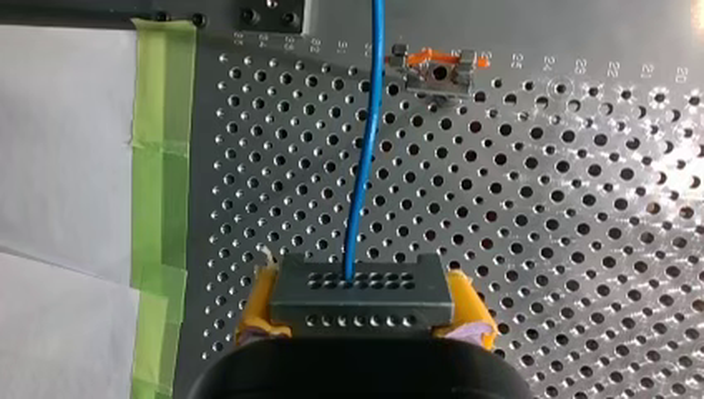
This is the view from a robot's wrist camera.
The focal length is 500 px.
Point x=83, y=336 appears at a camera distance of 45.2 centimetres.
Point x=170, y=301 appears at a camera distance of 42.1 centimetres.
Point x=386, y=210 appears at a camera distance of 36.9 centimetres.
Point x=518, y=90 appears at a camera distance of 33.6 centimetres.
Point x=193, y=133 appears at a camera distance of 39.3 centimetres.
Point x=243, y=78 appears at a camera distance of 37.7 centimetres.
